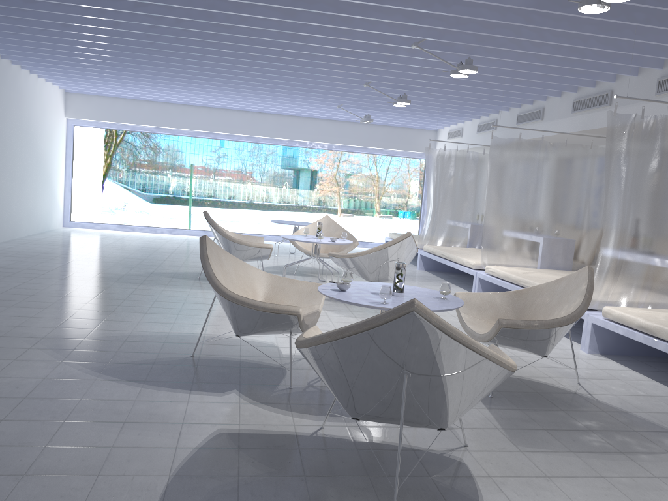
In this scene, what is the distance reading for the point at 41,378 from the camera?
9.84 feet

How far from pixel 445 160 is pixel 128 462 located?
7.34 meters

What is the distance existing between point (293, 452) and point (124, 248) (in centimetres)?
673

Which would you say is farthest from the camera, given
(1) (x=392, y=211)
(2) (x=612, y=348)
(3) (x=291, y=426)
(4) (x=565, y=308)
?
(1) (x=392, y=211)

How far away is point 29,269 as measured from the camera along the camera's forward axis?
6.08 meters

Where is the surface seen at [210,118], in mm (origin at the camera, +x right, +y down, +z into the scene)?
(-2318, -2477, 10849)

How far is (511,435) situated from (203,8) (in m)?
3.91

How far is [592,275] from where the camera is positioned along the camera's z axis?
3546mm

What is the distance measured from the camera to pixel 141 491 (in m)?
2.00

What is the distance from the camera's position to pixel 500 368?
6.82ft

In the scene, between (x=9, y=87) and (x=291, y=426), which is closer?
(x=291, y=426)

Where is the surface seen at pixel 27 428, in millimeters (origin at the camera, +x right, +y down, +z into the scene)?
(-1279, 741, 2411)

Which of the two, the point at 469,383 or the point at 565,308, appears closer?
the point at 469,383

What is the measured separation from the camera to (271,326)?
3.15 m

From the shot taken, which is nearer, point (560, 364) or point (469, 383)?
point (469, 383)

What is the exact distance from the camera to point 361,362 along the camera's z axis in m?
2.06

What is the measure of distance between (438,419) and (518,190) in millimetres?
4977

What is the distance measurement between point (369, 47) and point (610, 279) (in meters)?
3.04

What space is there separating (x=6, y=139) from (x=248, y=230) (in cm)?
572

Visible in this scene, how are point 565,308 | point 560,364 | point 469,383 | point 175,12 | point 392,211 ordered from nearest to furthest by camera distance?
1. point 469,383
2. point 565,308
3. point 560,364
4. point 175,12
5. point 392,211

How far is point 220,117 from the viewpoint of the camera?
10878 mm

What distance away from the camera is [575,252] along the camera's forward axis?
6866mm

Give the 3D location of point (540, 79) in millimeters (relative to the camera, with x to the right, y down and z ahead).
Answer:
(2233, -1852, 6258)
